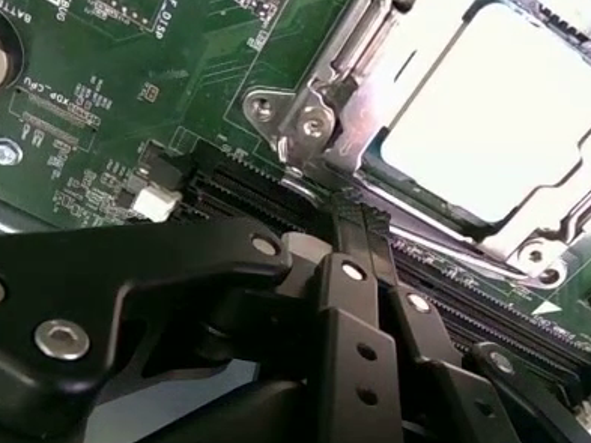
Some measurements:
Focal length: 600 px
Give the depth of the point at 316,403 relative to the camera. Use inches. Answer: 3.0
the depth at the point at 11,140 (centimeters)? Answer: 15.9
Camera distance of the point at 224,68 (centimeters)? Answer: 14.5
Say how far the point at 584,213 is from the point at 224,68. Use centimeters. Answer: 9.9
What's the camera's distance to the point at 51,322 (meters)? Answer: 0.073
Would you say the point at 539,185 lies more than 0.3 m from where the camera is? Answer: No.
